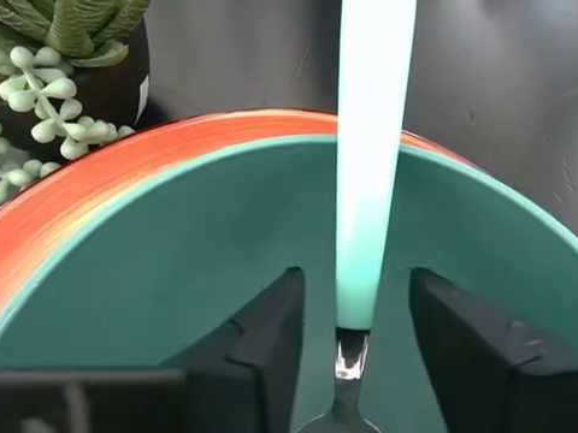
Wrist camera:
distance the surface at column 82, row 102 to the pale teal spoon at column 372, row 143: 0.138 m
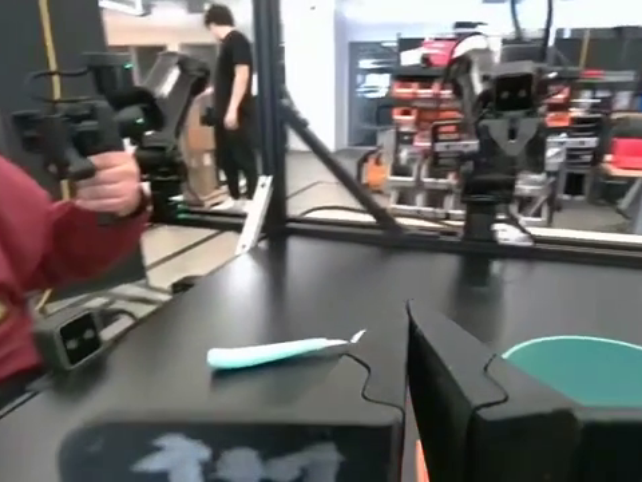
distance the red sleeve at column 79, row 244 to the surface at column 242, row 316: 0.266 m
